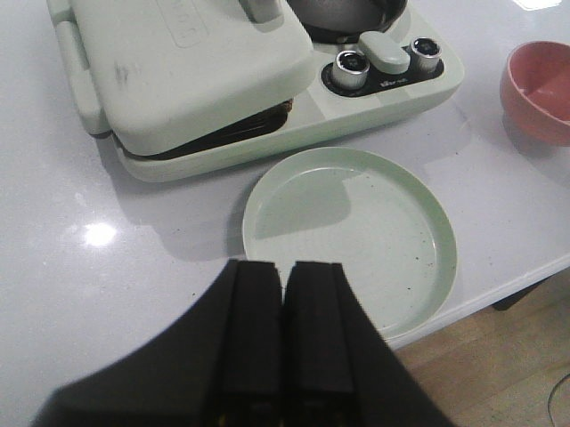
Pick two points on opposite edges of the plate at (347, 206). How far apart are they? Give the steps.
Physical span ≈ 18.5 cm
Edges: (260, 180), (451, 284)
Apparent span = √((451 - 260)² + (284 - 180)²) = 217 px
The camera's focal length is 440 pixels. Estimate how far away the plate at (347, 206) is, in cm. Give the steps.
Depth = focal length × physical span / apparent span = 440 × 18.5 / 217 = 37.5 cm
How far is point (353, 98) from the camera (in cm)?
40.8
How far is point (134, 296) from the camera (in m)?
0.345
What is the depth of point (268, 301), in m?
0.096
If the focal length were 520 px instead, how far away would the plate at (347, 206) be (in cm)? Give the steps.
Depth = focal length × physical span / apparent span = 520 × 18.5 / 217 = 44.3 cm
